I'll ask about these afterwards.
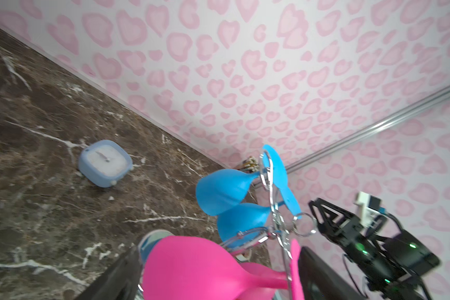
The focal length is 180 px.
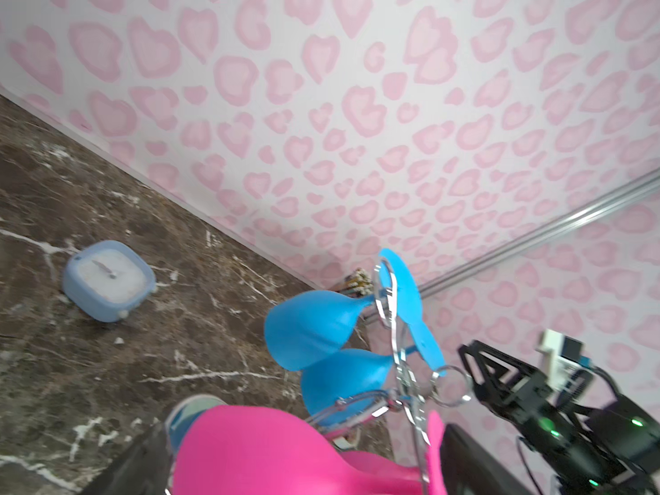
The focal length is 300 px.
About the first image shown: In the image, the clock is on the left.
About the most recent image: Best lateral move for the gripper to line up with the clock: left.
